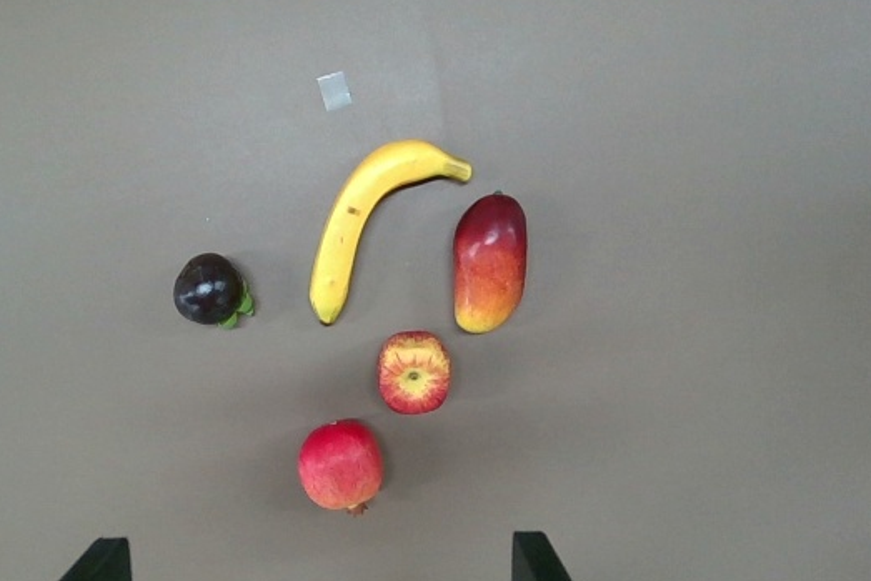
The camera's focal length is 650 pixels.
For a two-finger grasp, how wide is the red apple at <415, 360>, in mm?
It's about 62mm across.
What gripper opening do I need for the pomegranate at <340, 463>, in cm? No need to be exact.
Somewhere near 7cm.
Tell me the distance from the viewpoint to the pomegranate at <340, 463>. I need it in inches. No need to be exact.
Somewhere near 22in.
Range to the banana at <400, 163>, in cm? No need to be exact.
The camera is 55cm from the banana at <400, 163>.
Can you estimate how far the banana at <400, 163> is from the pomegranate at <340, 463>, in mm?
Just about 262mm.
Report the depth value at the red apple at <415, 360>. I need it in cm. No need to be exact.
It's about 55cm away.
